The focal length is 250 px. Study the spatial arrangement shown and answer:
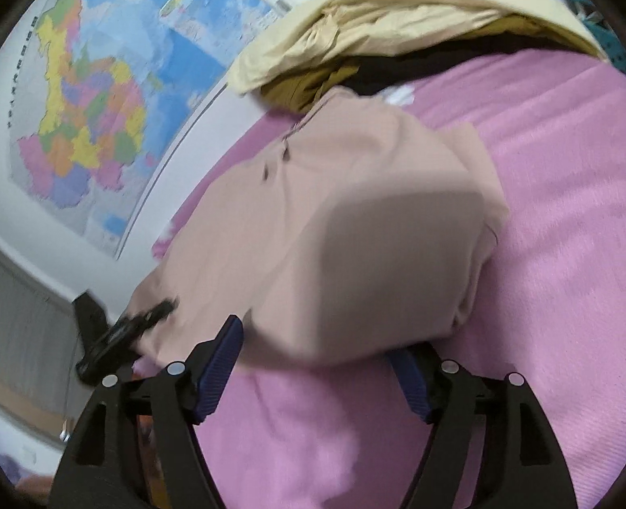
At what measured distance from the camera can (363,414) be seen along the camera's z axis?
0.352 feet

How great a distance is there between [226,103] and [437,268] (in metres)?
0.475

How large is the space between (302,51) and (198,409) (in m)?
0.340

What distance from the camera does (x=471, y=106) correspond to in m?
0.146

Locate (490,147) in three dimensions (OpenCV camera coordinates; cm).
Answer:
(11.7, -7.0, 12.2)

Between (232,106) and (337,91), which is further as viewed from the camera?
(232,106)

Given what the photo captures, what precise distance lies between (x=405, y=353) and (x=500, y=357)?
50 mm

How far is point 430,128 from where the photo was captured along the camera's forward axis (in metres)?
0.167

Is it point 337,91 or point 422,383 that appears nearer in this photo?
point 422,383

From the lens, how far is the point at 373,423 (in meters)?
0.101

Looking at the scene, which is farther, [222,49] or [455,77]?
[222,49]

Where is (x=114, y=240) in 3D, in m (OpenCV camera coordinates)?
(-0.696, -0.050, 0.669)

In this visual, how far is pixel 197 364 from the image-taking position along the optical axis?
0.246ft

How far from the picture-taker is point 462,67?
0.169 meters

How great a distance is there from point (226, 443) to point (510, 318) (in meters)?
0.220

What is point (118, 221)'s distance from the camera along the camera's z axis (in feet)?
1.984

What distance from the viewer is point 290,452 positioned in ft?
0.390

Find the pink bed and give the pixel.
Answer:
[553, 197]
